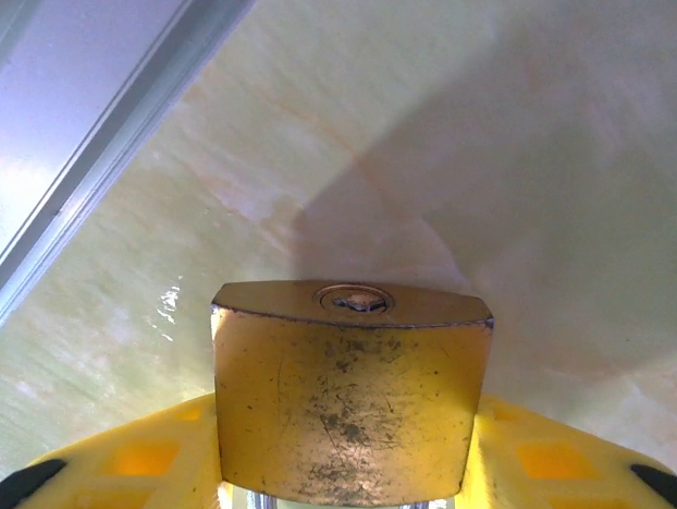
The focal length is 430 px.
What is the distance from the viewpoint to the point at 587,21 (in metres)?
0.067

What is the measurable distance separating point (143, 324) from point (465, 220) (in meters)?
0.066

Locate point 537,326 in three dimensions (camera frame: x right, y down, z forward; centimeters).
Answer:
(4.0, 1.4, 8.6)

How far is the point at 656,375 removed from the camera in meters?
0.090

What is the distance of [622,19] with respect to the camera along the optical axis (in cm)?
6.7

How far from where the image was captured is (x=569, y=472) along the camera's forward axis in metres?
0.061

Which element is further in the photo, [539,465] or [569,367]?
[569,367]

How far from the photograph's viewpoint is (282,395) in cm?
6.8

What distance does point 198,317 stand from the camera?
0.086m

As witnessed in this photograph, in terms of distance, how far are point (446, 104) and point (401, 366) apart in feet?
0.143

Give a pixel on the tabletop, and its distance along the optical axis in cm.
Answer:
(480,159), 7.4 cm

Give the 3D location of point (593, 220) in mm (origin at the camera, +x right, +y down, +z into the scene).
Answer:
(47, -6, 78)

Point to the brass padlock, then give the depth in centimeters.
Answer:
(349, 400), 6.7 centimeters

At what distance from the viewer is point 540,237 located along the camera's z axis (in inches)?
3.12

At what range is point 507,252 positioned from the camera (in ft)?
0.263

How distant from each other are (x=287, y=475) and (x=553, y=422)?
0.046 m

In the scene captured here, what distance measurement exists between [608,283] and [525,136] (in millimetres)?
34

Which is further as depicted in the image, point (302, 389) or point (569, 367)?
point (569, 367)
